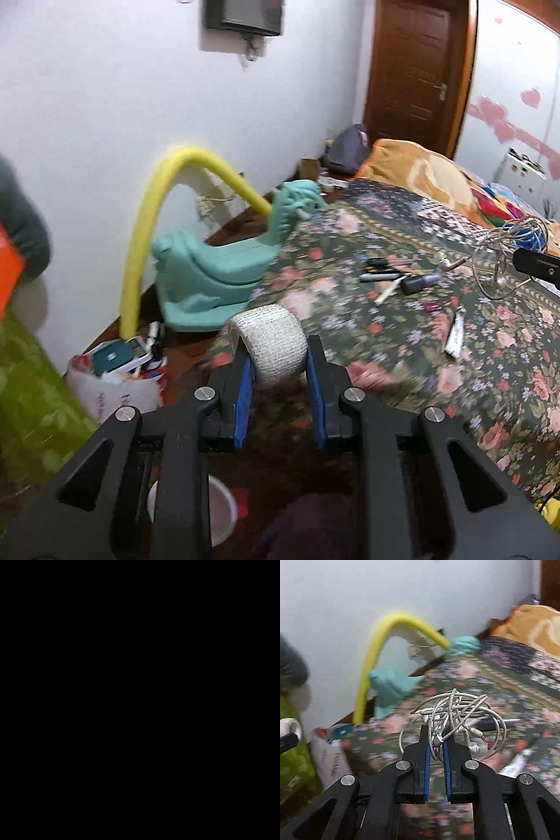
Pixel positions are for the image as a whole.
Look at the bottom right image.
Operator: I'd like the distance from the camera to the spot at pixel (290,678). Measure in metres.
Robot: 0.583 m
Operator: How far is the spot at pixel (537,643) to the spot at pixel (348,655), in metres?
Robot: 0.866 m
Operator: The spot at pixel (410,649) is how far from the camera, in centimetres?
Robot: 108.8 cm
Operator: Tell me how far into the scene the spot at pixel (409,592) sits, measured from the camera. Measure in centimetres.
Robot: 87.5 cm
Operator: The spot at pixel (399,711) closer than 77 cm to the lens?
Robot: yes
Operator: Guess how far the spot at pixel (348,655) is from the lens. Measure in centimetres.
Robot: 85.8 cm
